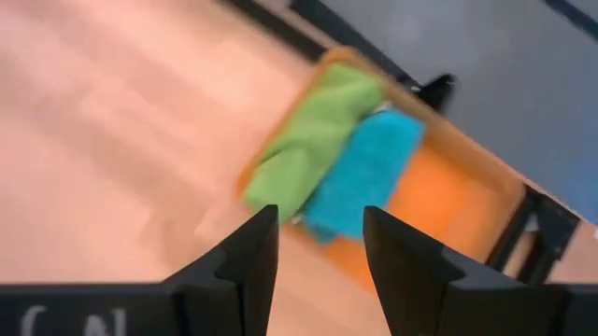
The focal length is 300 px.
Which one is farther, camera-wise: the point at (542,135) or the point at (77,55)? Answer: The point at (542,135)
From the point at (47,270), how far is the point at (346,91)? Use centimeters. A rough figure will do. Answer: Approx. 36 cm
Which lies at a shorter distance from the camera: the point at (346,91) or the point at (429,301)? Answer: The point at (429,301)
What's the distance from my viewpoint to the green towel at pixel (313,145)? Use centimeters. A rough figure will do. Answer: Approx. 31 cm
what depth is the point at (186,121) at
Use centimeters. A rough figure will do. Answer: Approx. 34 cm
